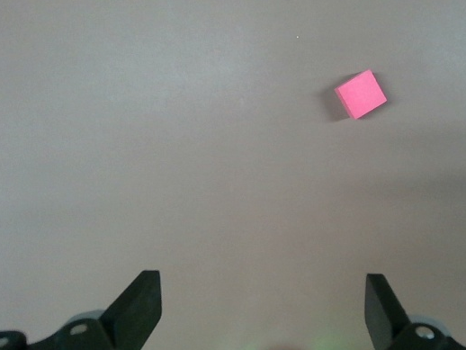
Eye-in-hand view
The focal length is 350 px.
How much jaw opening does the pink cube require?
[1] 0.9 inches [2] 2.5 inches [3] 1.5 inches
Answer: [2] 2.5 inches
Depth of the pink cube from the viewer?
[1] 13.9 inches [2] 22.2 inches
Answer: [2] 22.2 inches
